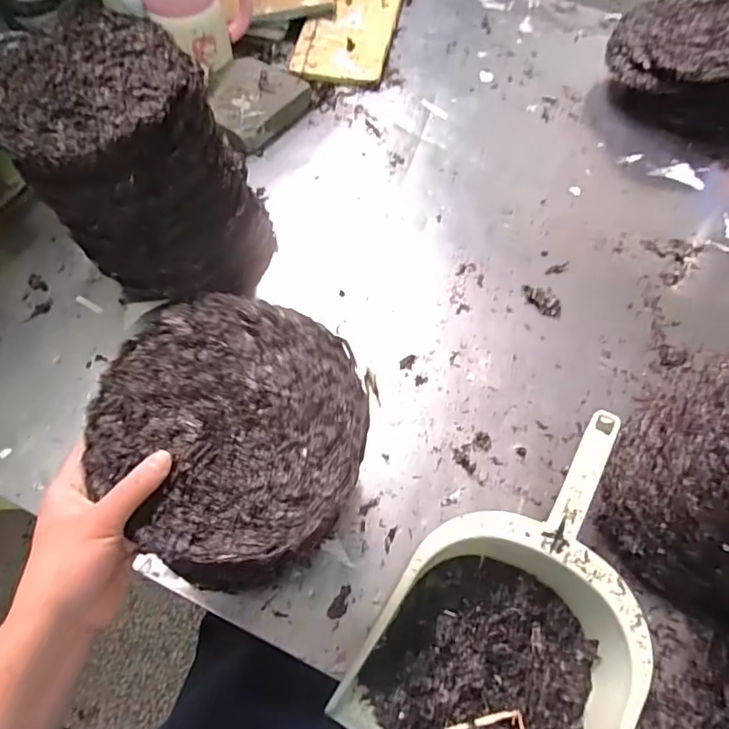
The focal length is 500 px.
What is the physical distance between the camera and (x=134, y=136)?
1.579 feet

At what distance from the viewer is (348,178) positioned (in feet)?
2.472

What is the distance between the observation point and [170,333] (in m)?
0.395

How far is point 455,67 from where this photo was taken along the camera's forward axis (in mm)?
868

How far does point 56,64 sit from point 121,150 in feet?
0.448

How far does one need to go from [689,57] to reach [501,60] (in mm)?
281

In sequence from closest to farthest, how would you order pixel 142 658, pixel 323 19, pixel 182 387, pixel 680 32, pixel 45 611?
pixel 45 611
pixel 182 387
pixel 680 32
pixel 323 19
pixel 142 658

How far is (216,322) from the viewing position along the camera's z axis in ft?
1.289

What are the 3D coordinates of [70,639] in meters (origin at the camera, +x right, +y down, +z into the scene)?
(-0.178, 0.167, 0.296)

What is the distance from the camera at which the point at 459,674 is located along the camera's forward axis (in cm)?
42.5

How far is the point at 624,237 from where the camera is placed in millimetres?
702

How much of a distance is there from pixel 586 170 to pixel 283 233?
46.1cm

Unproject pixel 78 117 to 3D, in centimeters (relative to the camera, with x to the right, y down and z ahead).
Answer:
(-27.1, -23.3, 49.6)

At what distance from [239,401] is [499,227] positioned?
0.499 meters

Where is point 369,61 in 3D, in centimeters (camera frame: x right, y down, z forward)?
(0.8, -49.8, 86.3)

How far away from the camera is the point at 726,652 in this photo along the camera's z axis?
17.88 inches

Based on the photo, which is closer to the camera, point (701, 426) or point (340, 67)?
point (701, 426)

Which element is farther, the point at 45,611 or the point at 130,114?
the point at 130,114

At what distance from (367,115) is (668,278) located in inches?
19.85

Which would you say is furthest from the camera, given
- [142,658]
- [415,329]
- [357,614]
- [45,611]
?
[142,658]

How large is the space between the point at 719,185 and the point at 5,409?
1.008 m

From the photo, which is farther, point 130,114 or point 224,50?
point 224,50

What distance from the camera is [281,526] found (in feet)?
1.075
